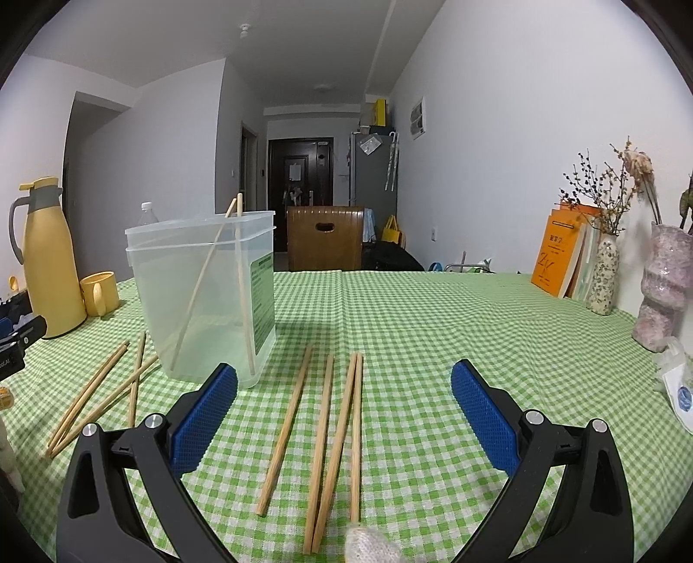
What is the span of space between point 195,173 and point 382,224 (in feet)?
7.330

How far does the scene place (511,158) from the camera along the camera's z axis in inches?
35.57

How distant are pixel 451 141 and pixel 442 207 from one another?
488mm

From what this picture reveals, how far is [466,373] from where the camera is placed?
0.097 metres

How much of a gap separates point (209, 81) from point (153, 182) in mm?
1305

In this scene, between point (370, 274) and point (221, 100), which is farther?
point (221, 100)

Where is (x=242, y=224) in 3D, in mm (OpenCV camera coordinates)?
(-87, -54, 213)

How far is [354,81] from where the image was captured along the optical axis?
290.6 cm

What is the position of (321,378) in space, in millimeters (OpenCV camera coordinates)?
(-26, 103, 289)

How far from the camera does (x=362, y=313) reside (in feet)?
1.513

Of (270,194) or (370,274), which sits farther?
(270,194)

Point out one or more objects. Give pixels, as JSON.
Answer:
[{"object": "clear plastic container", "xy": [203, 294]}, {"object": "pinkish vase", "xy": [658, 294]}]

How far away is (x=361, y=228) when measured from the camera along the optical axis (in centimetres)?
132.9

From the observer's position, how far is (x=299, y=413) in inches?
9.18

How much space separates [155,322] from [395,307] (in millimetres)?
390

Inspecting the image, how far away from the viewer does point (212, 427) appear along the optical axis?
3.20 inches

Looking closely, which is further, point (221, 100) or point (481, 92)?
point (221, 100)

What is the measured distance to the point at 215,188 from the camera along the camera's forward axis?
244.4 cm
